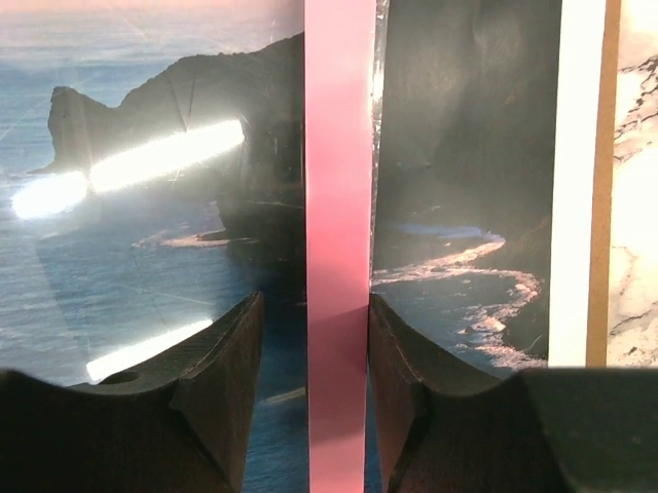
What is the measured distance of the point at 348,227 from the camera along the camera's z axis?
129 mm

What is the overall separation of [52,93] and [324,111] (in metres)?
0.090

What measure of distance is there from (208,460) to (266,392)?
0.271 feet

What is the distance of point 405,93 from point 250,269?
0.086m

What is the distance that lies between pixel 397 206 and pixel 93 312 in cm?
12.0

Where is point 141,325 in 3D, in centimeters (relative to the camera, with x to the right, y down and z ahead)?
(-7.2, 2.8, 15.1)

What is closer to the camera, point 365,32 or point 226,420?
point 226,420

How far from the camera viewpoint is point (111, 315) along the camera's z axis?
0.490 feet

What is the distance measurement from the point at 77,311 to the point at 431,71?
0.156 metres

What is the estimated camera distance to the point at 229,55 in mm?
134

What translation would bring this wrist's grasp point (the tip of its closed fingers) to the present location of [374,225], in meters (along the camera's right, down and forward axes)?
(0.023, -0.029, 0.005)

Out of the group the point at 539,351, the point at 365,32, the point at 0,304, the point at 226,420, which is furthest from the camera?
the point at 539,351

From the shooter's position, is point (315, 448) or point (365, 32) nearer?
point (365, 32)

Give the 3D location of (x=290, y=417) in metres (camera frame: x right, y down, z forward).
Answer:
(-0.017, 0.069, 0.167)

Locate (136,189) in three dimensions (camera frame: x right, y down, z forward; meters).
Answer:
(-0.069, -0.022, 0.140)

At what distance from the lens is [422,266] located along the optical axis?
0.160m

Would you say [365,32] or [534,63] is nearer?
[365,32]

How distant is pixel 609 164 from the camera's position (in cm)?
15.9

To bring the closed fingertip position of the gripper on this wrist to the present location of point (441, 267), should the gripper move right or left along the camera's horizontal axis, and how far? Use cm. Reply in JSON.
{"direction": "right", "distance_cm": 5.0}

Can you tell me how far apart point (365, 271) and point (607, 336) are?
0.412 feet

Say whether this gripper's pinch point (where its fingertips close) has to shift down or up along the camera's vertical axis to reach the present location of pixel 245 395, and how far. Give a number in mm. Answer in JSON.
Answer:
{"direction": "down", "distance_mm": 23}

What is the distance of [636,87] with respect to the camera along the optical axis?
15.4 cm

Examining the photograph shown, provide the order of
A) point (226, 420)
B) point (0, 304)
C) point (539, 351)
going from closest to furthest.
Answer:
point (226, 420) < point (0, 304) < point (539, 351)

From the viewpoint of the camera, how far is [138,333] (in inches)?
5.98

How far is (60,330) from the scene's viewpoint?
0.487 ft

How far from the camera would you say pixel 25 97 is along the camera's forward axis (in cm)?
12.9

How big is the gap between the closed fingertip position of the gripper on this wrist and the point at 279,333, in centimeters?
2.2
